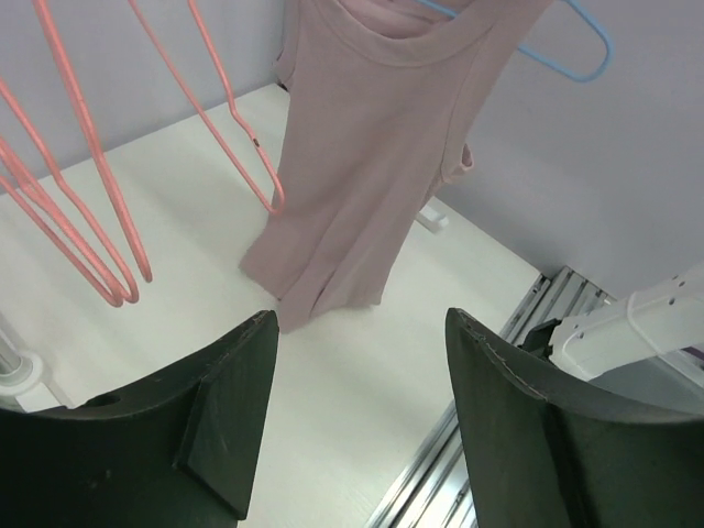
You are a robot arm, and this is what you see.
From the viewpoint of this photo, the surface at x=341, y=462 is 0.527 m away.
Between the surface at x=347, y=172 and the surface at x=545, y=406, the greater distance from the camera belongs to the surface at x=347, y=172.
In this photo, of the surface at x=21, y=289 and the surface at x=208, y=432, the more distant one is the surface at x=21, y=289.
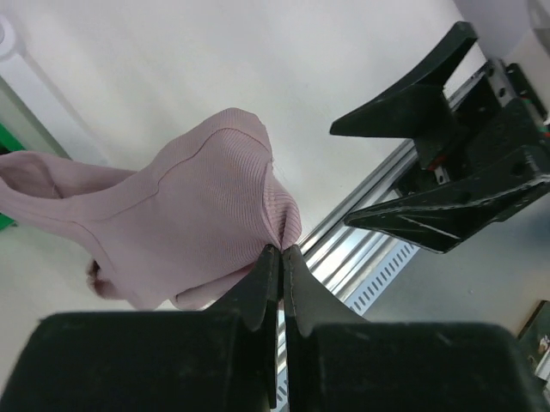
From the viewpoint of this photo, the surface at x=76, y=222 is 0.233 m away.
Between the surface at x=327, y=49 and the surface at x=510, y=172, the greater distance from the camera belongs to the surface at x=327, y=49.
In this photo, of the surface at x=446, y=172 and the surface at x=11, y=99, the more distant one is the surface at x=11, y=99.
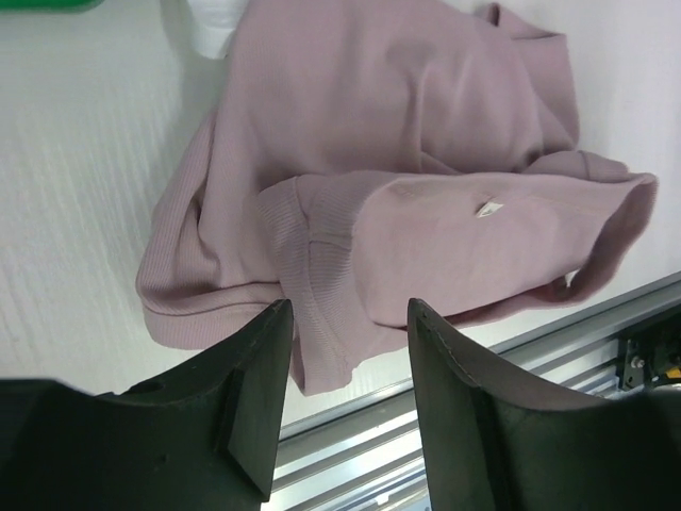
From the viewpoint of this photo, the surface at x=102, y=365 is 0.216 m away.
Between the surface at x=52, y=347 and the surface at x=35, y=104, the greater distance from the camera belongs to the surface at x=52, y=347.
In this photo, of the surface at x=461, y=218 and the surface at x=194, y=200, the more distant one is the surface at x=461, y=218.
